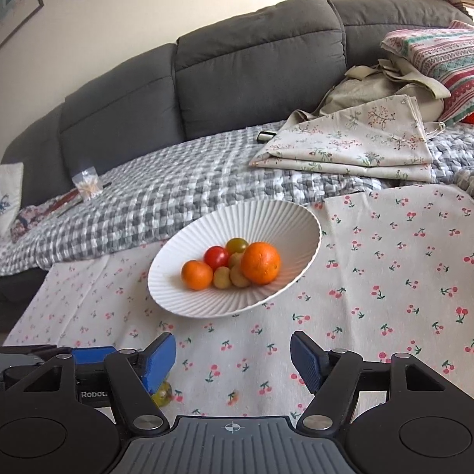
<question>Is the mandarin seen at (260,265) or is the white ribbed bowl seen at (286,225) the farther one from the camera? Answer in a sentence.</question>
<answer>Of the mandarin seen at (260,265) and the white ribbed bowl seen at (286,225), the more remote from the camera is the white ribbed bowl.</answer>
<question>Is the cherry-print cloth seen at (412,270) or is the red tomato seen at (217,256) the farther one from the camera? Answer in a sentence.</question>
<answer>Of the cherry-print cloth seen at (412,270) and the red tomato seen at (217,256), the more remote from the camera is the red tomato.</answer>
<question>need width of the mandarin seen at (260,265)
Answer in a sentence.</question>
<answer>A gripper closing on the mandarin seen at (260,265) needs an opening of about 1.6 inches.</answer>
